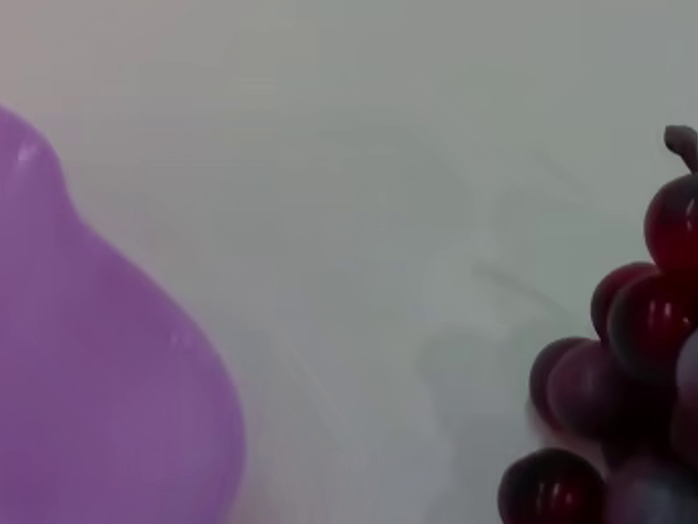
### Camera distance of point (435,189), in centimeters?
~28.6 cm

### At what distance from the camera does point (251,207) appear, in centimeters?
~28.2 cm

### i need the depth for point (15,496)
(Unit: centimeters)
~22.4 cm

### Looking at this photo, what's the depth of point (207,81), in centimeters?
~30.6 cm

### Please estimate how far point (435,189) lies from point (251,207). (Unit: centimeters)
~4.3 cm

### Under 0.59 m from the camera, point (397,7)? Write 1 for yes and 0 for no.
1

